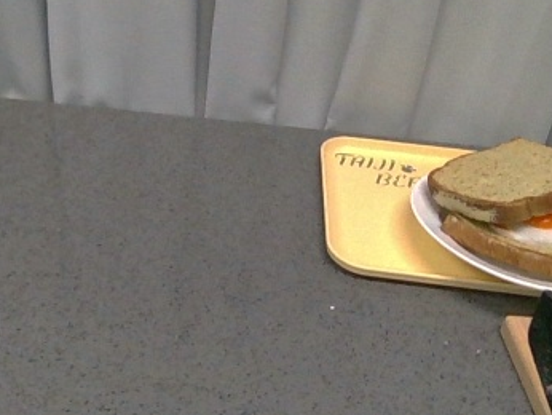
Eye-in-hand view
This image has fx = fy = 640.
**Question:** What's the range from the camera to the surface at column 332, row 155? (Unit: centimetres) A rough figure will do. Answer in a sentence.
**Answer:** The distance from the camera to the surface at column 332, row 155 is 71cm.

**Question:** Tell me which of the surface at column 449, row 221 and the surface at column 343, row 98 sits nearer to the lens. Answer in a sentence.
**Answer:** Looking at the surface at column 449, row 221 and the surface at column 343, row 98, the camera sits closer to the surface at column 449, row 221.

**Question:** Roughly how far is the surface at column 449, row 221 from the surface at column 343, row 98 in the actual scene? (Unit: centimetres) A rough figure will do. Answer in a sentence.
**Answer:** Between the surface at column 449, row 221 and the surface at column 343, row 98, the distance is 24cm.

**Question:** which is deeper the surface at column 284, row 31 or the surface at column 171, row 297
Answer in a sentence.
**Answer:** Comparing the surface at column 171, row 297 and the surface at column 284, row 31, the more distant object is the surface at column 284, row 31.

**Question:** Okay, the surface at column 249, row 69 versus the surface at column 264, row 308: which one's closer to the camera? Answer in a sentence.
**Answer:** Between the surface at column 249, row 69 and the surface at column 264, row 308, the one more in the foreground is the surface at column 264, row 308.

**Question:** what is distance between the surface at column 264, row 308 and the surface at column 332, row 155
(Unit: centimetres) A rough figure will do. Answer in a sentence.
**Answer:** The segment joining the surface at column 264, row 308 and the surface at column 332, row 155 has a length of 26cm.

